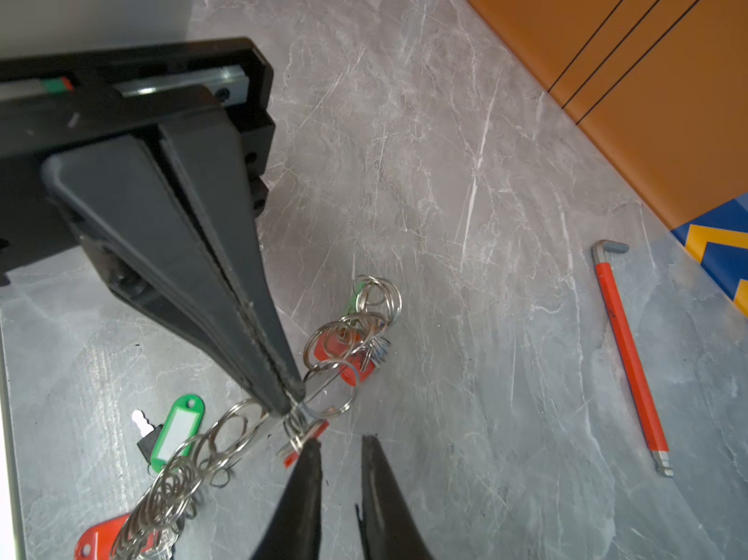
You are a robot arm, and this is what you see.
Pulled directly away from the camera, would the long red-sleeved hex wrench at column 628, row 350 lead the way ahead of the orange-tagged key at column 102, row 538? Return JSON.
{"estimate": "yes"}
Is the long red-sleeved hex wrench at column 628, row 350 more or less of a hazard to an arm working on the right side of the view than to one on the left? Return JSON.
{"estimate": "more"}
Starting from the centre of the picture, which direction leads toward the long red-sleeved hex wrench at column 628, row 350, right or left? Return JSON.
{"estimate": "right"}
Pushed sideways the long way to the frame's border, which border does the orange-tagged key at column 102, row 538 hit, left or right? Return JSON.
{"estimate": "right"}
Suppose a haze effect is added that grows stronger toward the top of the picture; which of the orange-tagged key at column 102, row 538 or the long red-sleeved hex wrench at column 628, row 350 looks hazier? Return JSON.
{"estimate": "the long red-sleeved hex wrench"}
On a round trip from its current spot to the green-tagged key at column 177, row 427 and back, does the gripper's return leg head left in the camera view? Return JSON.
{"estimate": "no"}
